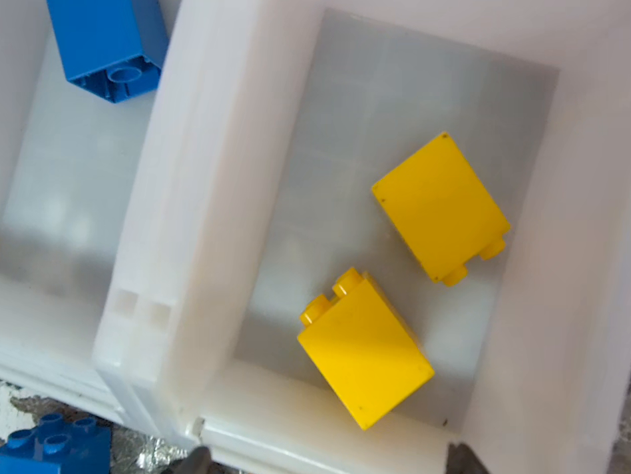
Which way, leftward or rightward in the camera's view, must the yellow lego at 444,213 be slid to knock into the blue lego at 102,5? Answer: Leftward
If this image had been mistakenly mirrored left-to-right, on which side of the yellow lego at 444,213 would the blue lego at 102,5 appear, right or left? Answer: Right
If the image were displayed upside down on a monitor, which of the blue lego at 102,5 or the yellow lego at 444,213 would a viewer see further up the screen? Answer: The yellow lego
If you pan a magnifier downward starting at the photo's top edge, which of the blue lego at 102,5 or the yellow lego at 444,213 does it pass over first? Answer: The blue lego
